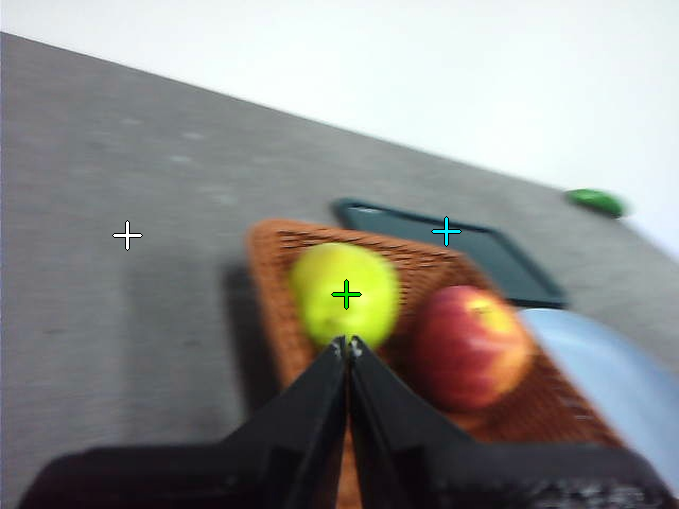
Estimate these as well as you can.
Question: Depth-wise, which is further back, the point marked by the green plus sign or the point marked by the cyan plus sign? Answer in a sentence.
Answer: The point marked by the cyan plus sign is farther.

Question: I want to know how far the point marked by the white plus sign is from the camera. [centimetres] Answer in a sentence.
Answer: It's about 35.6 cm away.

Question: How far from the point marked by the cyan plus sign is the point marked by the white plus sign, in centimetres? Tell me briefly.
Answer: Looks like 38.5 cm.

